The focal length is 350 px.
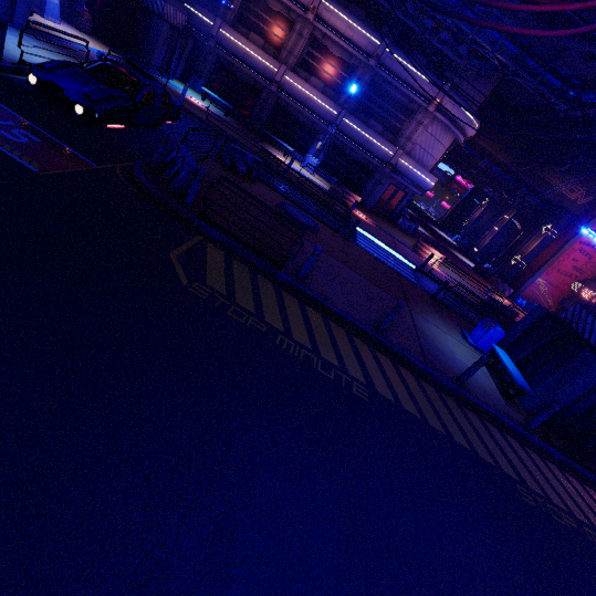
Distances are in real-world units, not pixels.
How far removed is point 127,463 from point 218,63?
94.4 ft

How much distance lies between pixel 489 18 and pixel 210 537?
72.4 feet

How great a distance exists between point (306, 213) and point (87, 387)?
1300 cm

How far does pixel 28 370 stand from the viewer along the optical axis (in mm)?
4043

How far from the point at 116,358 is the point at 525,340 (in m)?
14.4

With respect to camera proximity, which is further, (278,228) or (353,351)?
(278,228)

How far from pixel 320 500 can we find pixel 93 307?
427 centimetres

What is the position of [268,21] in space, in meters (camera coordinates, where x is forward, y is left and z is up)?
(24.02, 2.03, 18.79)

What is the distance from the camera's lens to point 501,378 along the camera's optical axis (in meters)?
12.9

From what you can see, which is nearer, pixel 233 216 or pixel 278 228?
pixel 233 216

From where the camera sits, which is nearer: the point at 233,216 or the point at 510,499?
the point at 510,499

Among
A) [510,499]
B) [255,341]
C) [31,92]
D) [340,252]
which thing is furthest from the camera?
[340,252]

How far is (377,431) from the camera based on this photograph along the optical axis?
6760 millimetres

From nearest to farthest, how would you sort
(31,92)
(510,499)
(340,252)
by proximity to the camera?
1. (510,499)
2. (31,92)
3. (340,252)

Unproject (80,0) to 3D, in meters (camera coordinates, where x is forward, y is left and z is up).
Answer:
(18.63, 11.46, 15.65)

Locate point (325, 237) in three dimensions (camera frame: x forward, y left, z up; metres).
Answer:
(14.69, -1.15, 2.53)

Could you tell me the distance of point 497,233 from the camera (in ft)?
141

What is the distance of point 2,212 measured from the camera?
5754 mm

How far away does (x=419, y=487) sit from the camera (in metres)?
6.20

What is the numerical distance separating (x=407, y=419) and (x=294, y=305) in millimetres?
3672

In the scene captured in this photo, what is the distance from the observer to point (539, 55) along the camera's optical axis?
16.5 meters

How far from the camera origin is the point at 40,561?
292 cm

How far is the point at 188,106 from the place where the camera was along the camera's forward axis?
65.4 ft
